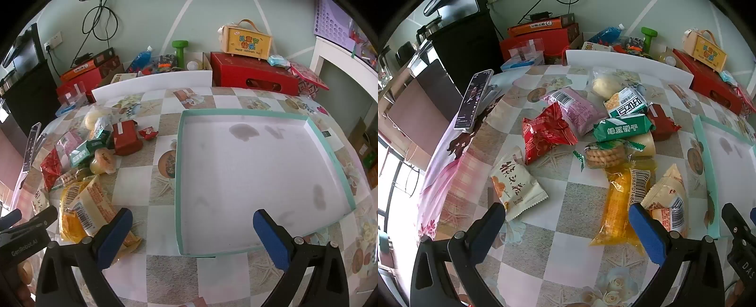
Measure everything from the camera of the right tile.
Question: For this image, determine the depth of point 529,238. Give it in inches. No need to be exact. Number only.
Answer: 6

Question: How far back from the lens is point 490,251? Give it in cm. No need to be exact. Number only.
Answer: 15

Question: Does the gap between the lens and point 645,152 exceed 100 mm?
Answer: yes

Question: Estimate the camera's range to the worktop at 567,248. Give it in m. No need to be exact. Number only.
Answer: 0.15

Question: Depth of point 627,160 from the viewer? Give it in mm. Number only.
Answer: 158

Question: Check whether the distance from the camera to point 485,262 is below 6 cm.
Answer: no

